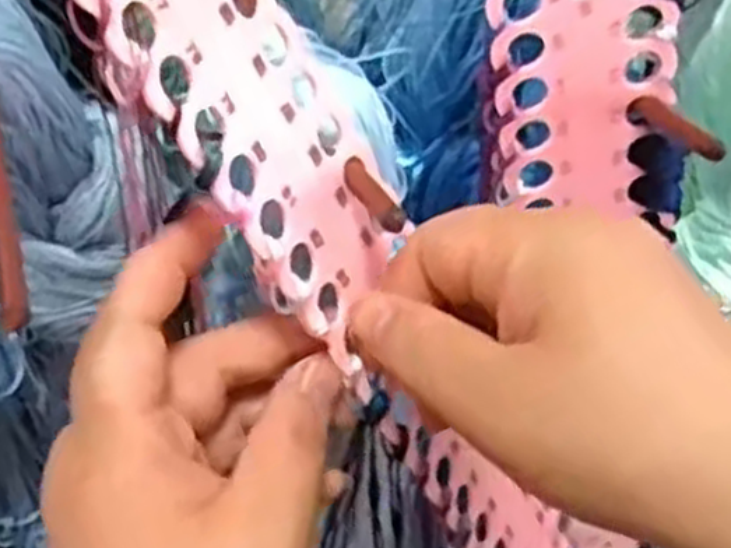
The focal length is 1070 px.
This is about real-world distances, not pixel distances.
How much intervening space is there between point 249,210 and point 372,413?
75 millimetres

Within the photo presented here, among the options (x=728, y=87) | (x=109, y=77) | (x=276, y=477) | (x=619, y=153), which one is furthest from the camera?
(x=728, y=87)

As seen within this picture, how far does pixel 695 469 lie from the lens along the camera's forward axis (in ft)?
0.811

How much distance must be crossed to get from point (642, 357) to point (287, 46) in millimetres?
127

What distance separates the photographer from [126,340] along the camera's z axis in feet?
0.898

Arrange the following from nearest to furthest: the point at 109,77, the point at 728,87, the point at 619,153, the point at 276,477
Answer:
the point at 109,77, the point at 276,477, the point at 619,153, the point at 728,87

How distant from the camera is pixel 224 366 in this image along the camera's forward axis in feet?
0.986

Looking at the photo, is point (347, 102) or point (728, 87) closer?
point (347, 102)

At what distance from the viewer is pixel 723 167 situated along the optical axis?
1.444ft

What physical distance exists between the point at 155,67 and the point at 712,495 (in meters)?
0.164

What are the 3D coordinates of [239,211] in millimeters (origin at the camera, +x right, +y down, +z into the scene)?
(-32, -16, 274)

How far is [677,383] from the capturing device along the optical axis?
25.0cm

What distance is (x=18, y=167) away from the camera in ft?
1.272

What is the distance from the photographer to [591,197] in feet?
1.205

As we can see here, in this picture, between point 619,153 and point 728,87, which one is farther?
point 728,87

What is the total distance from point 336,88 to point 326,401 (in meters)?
0.092

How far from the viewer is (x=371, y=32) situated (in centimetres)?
45.9

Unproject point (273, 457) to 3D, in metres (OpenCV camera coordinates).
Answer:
(-0.024, 0.049, 0.282)

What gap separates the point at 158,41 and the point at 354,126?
0.272 feet

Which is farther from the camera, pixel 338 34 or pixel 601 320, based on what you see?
pixel 338 34

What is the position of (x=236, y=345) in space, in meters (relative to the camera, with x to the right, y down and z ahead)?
(-0.037, 0.021, 0.303)

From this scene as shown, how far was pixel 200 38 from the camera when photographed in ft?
0.880

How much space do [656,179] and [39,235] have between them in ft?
0.751
